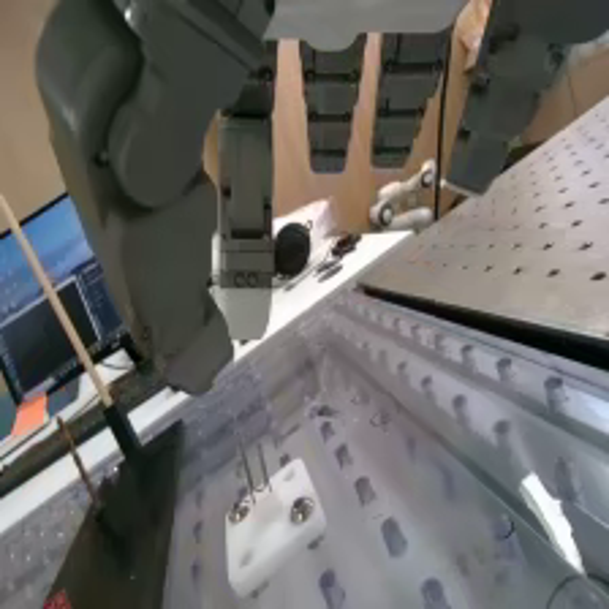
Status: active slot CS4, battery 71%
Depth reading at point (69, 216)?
Maybe 93.1 centimetres.
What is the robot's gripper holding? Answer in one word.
Nothing
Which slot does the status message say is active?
Slot CS4
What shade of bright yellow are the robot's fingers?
They aren't yellow; they're dark grey.
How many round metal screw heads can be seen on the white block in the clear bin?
There are two round metal screw heads on it.
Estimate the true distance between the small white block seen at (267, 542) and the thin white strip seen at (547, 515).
Roughly 9.4 centimetres in a straight line.
